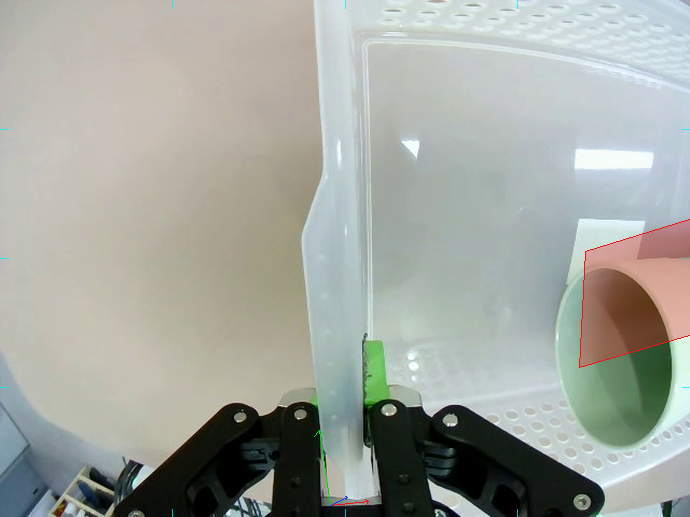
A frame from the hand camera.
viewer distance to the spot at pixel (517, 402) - 0.240 metres
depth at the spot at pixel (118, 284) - 0.284 metres
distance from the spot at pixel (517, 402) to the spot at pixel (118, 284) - 0.319 metres
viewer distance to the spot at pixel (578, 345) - 0.210 metres
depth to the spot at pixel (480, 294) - 0.221 metres
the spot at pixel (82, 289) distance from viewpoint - 0.298 metres
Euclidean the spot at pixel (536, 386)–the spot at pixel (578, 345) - 0.051 metres
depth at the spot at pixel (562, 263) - 0.206 metres
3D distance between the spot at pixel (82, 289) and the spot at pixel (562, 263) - 0.379 metres
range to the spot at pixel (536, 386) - 0.245 metres
